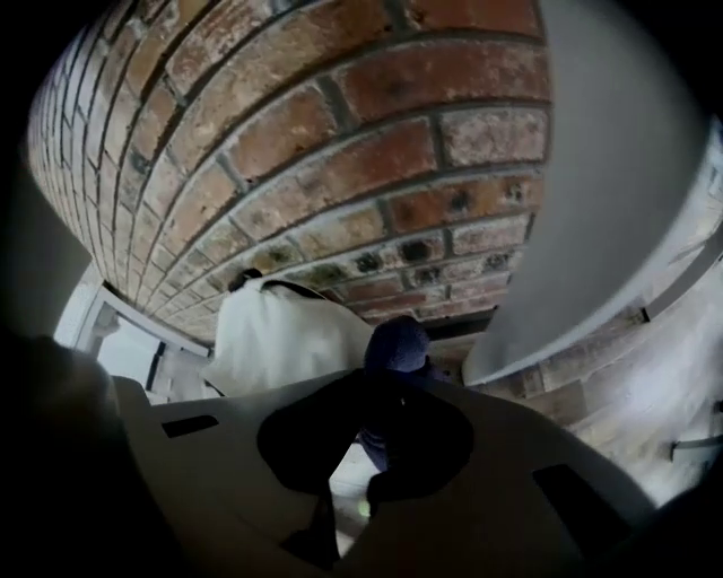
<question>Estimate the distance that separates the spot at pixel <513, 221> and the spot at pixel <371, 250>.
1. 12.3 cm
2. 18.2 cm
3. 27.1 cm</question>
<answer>2. 18.2 cm</answer>
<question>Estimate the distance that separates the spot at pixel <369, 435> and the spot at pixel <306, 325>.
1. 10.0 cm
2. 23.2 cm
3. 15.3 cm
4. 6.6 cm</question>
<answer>1. 10.0 cm</answer>
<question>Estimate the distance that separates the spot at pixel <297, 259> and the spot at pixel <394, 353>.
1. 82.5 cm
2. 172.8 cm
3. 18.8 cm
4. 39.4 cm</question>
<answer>3. 18.8 cm</answer>
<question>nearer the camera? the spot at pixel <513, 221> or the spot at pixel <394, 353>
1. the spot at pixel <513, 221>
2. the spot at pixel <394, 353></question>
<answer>2. the spot at pixel <394, 353></answer>
